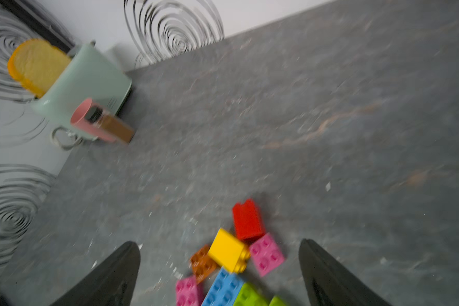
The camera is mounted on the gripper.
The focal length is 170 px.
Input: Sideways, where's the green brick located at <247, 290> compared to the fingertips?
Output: Probably 32 millimeters to the right.
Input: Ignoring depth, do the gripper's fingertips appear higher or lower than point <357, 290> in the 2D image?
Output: In the 2D image, the gripper's fingertips appear higher than point <357, 290>.
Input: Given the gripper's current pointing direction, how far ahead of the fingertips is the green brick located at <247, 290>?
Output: Estimated 51 millimeters.
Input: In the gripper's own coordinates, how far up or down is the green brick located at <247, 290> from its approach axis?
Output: It's 140 millimeters down.
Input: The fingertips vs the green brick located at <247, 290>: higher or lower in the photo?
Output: In the photo, the fingertips appear higher than the green brick located at <247, 290>.
